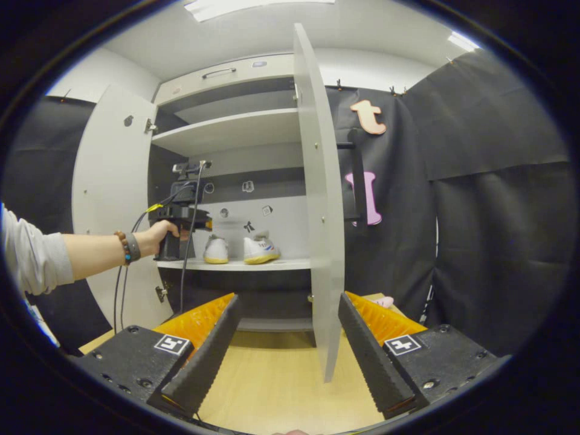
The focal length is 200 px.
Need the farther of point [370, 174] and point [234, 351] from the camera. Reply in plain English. Point [370, 174] is farther.
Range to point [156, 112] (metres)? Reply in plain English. Roughly 0.450 m from the viewpoint.
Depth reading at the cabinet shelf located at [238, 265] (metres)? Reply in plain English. Its depth is about 0.487 m.
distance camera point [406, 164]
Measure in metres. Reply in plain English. Its depth is about 0.912 m.
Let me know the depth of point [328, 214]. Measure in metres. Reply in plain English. That's 0.197 m.
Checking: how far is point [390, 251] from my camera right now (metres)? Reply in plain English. About 0.941 m from the camera.
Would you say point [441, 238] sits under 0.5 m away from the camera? no
